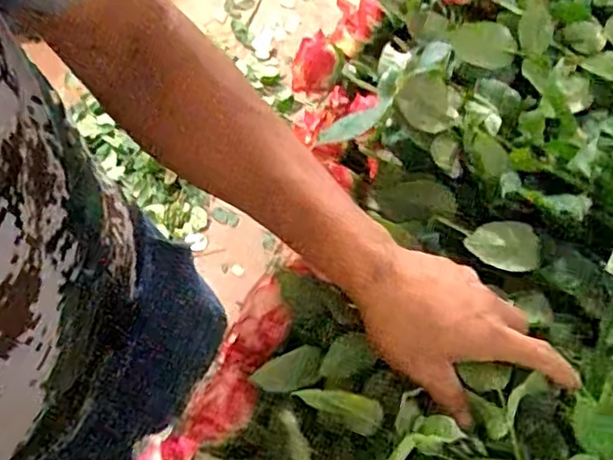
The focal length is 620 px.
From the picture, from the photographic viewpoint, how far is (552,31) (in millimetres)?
590

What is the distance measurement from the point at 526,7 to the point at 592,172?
0.189 m

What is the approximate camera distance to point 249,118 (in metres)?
0.398

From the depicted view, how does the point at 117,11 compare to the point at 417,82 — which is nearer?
the point at 117,11

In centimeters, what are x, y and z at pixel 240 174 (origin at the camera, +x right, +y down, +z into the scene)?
(-4.3, -3.6, 40.2)

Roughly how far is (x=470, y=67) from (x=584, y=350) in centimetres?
30.7

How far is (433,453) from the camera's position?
1.348 ft

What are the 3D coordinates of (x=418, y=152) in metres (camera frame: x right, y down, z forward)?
(0.094, -0.065, 0.515)

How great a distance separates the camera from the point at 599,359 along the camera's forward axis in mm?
449

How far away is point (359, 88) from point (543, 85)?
0.190 metres

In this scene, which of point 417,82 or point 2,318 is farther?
point 417,82

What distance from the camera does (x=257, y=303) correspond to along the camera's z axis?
1.467ft

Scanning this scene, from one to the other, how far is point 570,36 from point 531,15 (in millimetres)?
43

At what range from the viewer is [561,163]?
533mm

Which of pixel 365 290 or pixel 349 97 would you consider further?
pixel 349 97

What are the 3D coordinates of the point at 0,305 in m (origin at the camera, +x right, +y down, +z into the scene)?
(-0.156, 0.038, 0.319)

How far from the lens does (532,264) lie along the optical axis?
18.97 inches

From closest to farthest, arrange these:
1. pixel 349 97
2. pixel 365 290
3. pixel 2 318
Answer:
pixel 2 318, pixel 365 290, pixel 349 97

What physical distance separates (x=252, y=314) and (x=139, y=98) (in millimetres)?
169

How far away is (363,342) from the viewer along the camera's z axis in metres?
0.435

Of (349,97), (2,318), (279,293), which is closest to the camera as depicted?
(2,318)

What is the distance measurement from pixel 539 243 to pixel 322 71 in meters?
0.240

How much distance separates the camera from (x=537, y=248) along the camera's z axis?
1.596 feet
